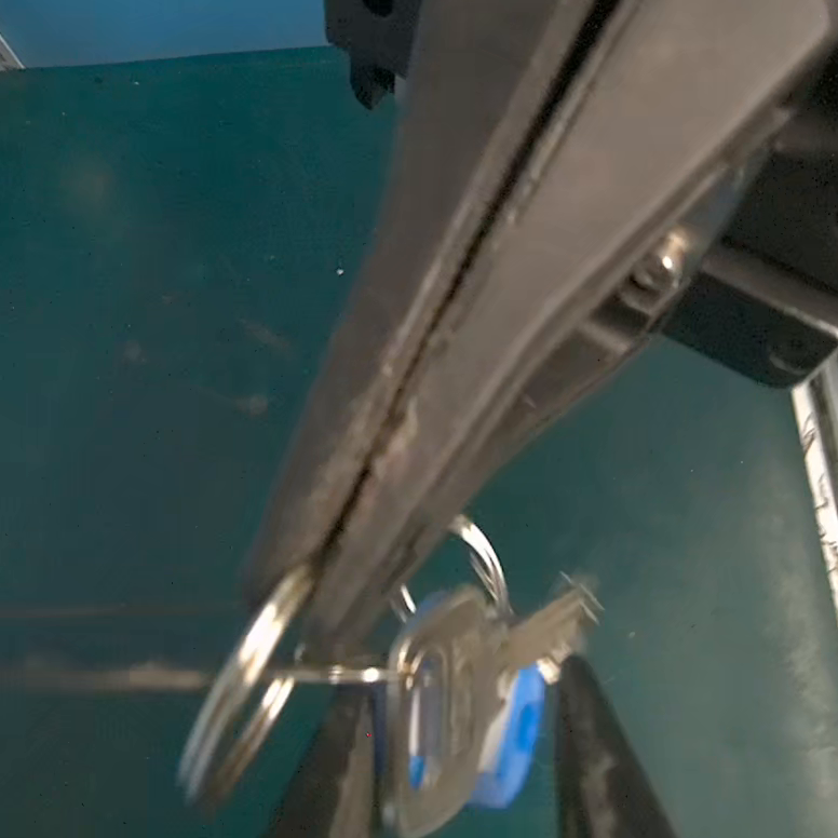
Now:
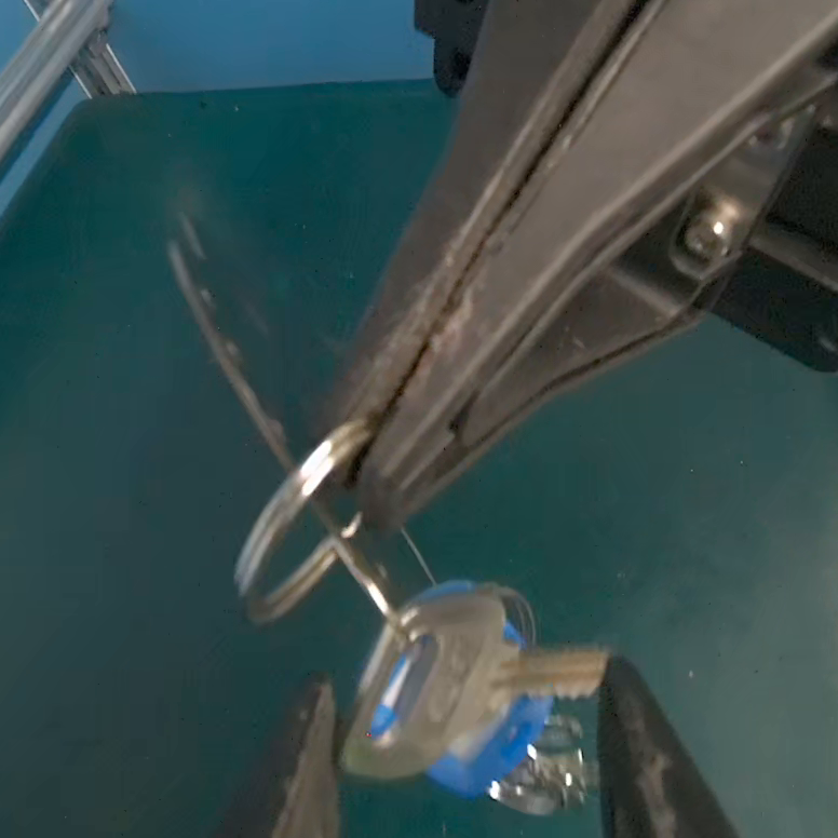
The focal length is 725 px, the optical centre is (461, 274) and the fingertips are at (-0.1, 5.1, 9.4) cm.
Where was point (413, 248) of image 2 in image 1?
[344, 355]
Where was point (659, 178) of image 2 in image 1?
[616, 252]
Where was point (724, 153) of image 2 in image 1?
[681, 210]
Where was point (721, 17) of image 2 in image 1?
[675, 65]
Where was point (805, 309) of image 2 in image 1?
[754, 328]
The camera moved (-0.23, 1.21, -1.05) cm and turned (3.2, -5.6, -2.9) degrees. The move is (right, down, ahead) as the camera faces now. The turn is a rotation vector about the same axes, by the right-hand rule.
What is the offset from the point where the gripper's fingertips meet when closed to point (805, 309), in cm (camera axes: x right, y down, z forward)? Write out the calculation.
In image 1: (754, 328)
Lens distortion: small
Corrected for the turn = (754, 328) rotated by (-3.2, 5.6, 2.9) degrees = (838, 390)
Shift in y = 390 - 309 = 81 px
Pixels from centre = 390 - 274 = 116 px
Depth = (focal length × move down - pixels from centre × move ahead) / shift = (725 × 1.21 - 116 × (-1.05)) / 81 = (877.25 - (-121.8)) / 81 = 999.05 / 81 = 12.3 cm
Right of the camera = (x - centre x) × depth / focal length = (805 - 461) × 12.3 / 725 = 5.8 cm
Down from the camera = (y - centre y) × depth / focal length = (309 - 274) × 12.3 / 725 = 0.6 cm
Offset = (right, down, depth) - fingertips = (5.8, 0.6, 12.3) - (-0.1, 5.1, 9.4) = (5.9, -4.5, 2.9) cm
Between the fingers? no
